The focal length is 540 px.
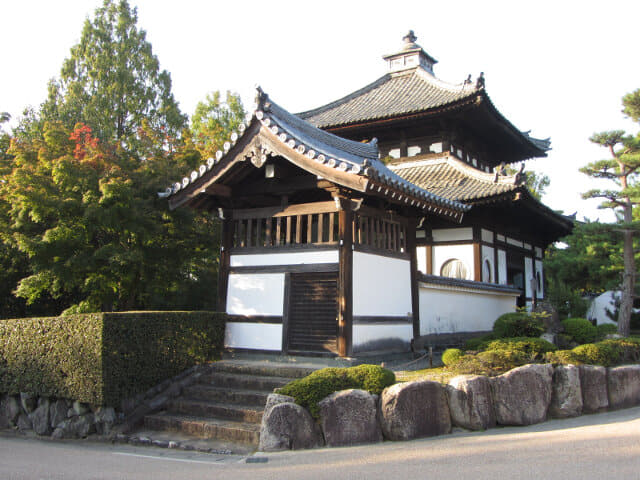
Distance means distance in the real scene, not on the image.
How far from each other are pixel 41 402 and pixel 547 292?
65.4ft

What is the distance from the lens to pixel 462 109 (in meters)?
17.0

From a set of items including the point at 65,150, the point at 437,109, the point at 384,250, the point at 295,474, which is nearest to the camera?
the point at 295,474

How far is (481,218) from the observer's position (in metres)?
16.7

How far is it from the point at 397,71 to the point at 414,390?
17.6m

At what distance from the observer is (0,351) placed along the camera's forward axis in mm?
10750

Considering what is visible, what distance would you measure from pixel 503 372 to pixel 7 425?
9.45 meters

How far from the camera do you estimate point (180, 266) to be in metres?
14.6

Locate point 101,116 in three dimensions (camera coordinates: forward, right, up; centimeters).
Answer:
(3141, -1277, 722)

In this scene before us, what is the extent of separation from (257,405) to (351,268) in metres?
3.17

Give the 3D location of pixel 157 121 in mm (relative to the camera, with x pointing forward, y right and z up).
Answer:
(33438, -10114, 7375)

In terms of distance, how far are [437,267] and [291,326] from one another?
23.8 feet

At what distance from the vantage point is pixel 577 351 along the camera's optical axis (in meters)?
10.3

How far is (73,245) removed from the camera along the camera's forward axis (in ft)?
40.8

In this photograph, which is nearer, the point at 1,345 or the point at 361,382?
the point at 361,382

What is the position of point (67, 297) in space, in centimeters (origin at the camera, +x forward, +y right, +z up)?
(1627, -764, -174)

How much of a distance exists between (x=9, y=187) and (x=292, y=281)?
716 centimetres

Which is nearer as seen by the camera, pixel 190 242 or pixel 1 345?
pixel 1 345

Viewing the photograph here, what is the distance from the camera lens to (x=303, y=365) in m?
10.3

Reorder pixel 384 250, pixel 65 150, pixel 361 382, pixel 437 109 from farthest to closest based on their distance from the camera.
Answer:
pixel 437 109 > pixel 65 150 > pixel 384 250 > pixel 361 382

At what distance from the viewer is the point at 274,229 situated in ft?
40.1

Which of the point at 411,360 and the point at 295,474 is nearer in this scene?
the point at 295,474

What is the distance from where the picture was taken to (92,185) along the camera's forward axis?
41.2 ft
